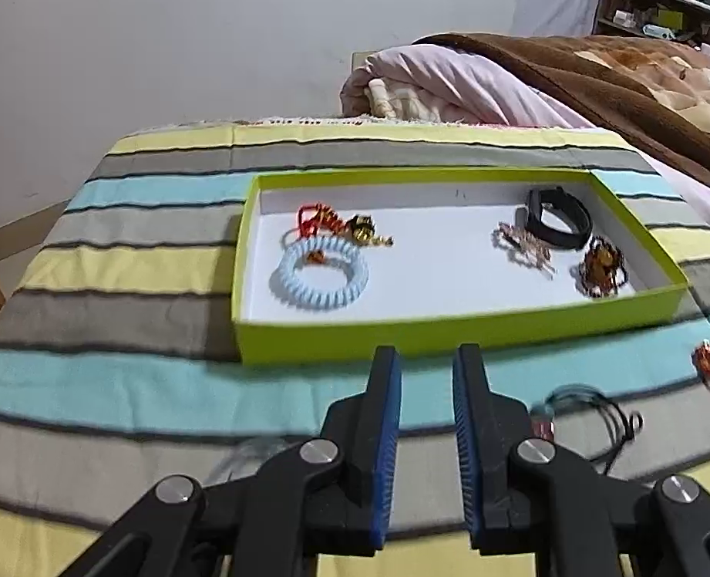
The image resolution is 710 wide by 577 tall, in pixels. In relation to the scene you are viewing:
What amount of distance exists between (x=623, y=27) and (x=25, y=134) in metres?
2.55

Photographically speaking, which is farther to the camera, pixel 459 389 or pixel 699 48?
pixel 699 48

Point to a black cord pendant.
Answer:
(586, 413)

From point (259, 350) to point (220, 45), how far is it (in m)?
1.19

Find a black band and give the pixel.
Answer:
(559, 216)

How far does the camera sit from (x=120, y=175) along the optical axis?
0.40m

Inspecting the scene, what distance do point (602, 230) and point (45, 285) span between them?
16.88 inches

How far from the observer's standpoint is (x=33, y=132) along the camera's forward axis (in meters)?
0.99

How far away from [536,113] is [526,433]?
0.61 metres

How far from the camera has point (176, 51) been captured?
1093 mm

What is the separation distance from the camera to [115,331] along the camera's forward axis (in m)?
0.26

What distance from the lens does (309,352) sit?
24.4 cm

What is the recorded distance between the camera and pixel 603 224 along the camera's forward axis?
34.5 cm

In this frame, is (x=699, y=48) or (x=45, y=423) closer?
(x=45, y=423)

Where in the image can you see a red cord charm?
[322, 220]

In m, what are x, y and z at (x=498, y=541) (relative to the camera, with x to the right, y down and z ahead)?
(0.022, 0.043, 0.069)

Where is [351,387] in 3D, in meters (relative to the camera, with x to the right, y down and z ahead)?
(-0.002, 0.051, 0.243)

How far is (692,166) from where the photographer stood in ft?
1.89

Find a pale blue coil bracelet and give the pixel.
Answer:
(318, 274)

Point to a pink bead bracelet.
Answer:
(524,247)

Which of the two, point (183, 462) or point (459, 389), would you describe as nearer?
point (459, 389)

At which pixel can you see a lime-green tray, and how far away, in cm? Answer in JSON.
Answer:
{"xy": [432, 324], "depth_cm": 23.8}

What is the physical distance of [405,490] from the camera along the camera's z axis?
200 mm
